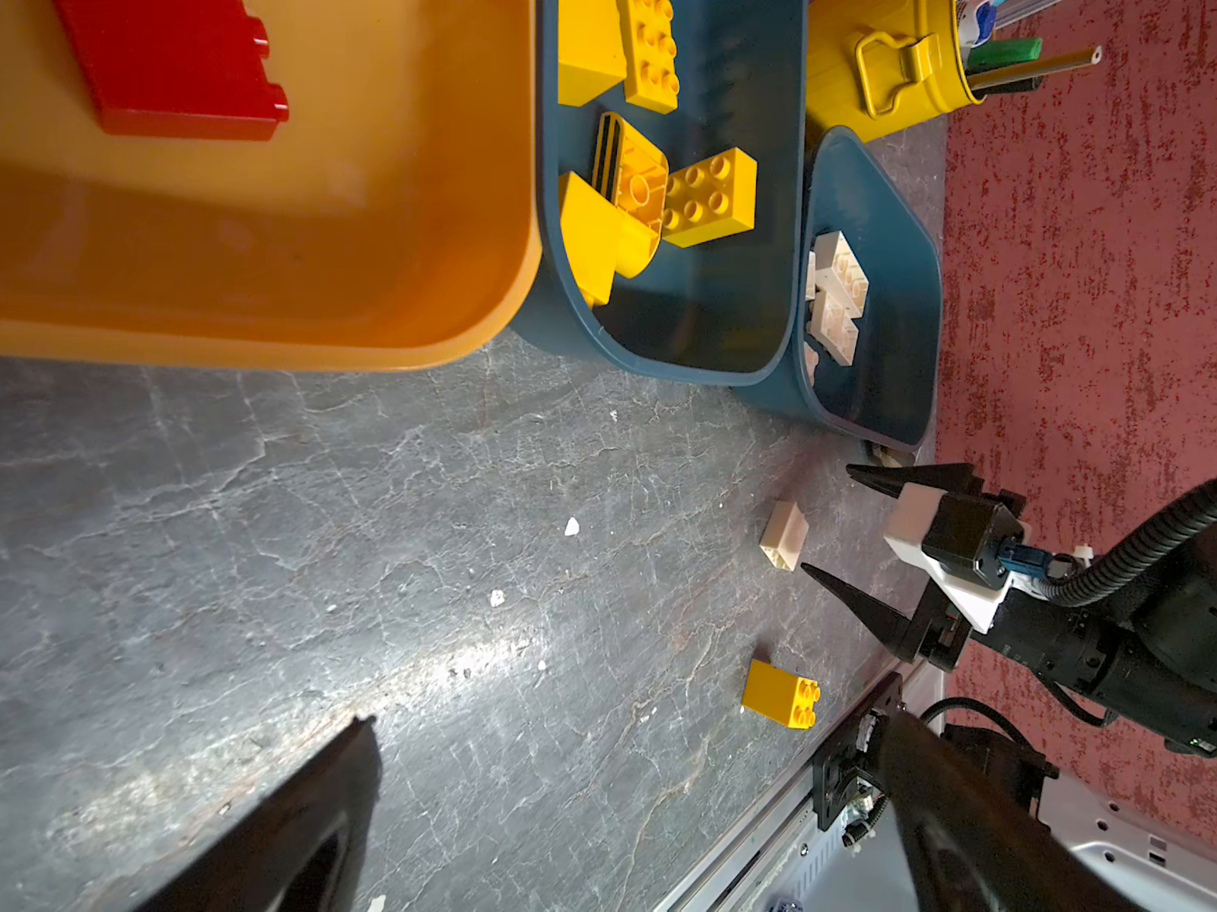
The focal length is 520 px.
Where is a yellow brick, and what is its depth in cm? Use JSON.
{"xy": [782, 695], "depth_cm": 36.0}
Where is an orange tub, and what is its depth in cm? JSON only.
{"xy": [341, 245], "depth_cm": 17.6}
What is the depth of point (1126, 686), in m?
0.256
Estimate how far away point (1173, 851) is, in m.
0.365
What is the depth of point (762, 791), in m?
0.405
